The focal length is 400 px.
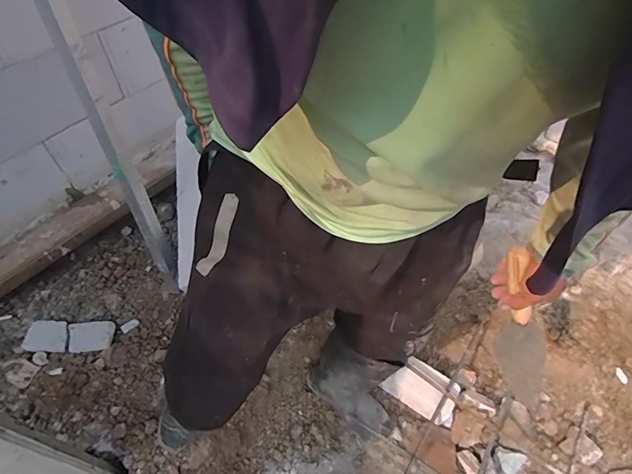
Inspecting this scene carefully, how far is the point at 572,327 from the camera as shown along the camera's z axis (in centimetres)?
114.4

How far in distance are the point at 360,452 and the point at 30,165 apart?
3.879ft

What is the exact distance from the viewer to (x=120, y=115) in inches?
46.64

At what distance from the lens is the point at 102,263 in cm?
120.3

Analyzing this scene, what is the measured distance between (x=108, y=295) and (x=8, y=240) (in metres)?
0.320

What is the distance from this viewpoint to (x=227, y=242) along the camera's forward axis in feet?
1.518

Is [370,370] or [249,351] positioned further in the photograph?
[370,370]

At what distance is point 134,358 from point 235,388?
1.971 feet

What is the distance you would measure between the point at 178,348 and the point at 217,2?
44.8 cm

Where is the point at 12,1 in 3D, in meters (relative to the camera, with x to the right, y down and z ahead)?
(-0.654, -0.506, 0.857)

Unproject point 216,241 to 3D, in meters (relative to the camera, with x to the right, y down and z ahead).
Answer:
(-0.115, 0.005, 0.461)

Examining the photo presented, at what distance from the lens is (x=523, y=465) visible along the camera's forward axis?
1066 millimetres

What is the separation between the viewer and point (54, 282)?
1.138 meters

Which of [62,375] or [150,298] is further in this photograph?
[150,298]

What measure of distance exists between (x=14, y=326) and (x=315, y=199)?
104.6 centimetres

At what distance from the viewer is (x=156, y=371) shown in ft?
3.350

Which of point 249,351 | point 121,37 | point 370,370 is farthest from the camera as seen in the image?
point 121,37

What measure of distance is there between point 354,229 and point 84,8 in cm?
99.8

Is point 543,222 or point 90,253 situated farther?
point 90,253

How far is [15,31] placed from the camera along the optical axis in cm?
89.5

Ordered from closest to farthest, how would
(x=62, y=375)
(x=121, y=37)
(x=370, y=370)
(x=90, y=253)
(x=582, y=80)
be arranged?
(x=582, y=80) < (x=370, y=370) < (x=62, y=375) < (x=121, y=37) < (x=90, y=253)

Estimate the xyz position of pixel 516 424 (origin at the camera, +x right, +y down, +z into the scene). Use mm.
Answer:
(556, 518, 1103)

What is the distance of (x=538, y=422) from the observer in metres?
1.110
